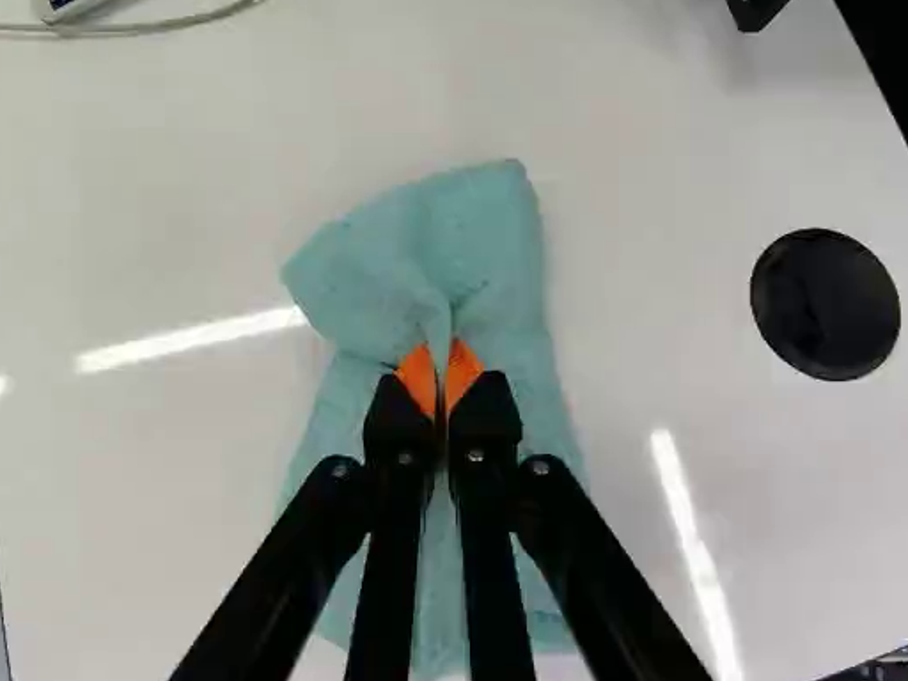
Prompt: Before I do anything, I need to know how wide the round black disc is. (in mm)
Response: 90 mm

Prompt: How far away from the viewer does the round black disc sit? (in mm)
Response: 245 mm

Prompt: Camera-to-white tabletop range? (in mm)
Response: 265 mm

